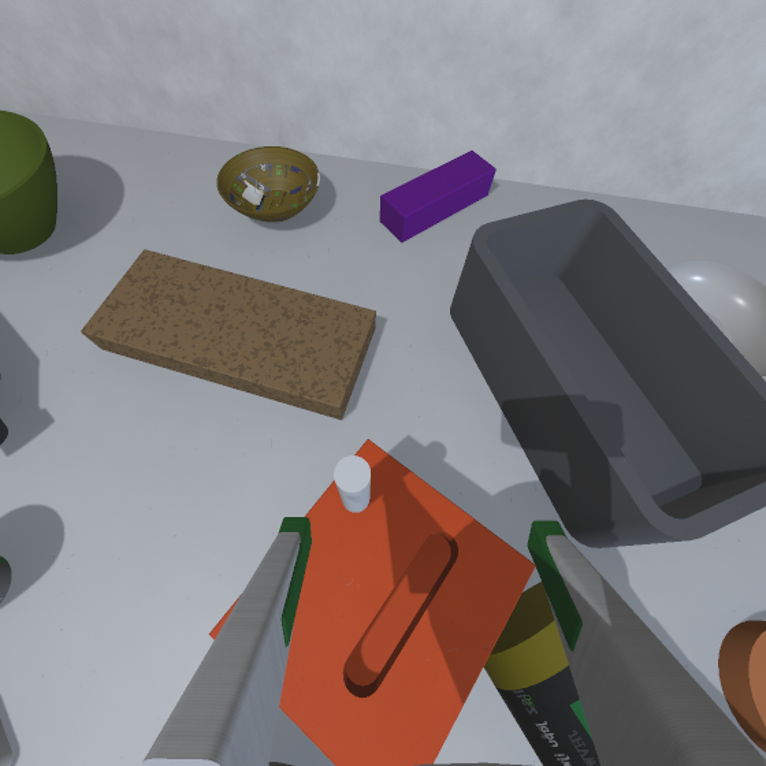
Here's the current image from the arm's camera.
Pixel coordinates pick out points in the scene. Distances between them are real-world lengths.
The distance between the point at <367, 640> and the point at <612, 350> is 25.9 centimetres.
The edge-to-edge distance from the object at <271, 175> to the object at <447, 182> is 5.3 centimetres.
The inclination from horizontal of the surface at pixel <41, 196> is 65°.
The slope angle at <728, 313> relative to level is 30°.
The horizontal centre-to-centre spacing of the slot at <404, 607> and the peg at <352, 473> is 5.0 centimetres.
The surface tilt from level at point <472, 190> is 89°.
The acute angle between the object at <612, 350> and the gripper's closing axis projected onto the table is 69°.
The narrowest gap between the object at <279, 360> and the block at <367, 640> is 3.8 centimetres.
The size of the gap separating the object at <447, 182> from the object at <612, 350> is 7.4 centimetres.
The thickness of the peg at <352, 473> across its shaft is 1.3 centimetres.
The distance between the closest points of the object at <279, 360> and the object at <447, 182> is 9.5 centimetres.
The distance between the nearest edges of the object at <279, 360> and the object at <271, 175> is 5.7 centimetres.
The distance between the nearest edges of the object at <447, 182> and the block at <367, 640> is 20.4 centimetres.
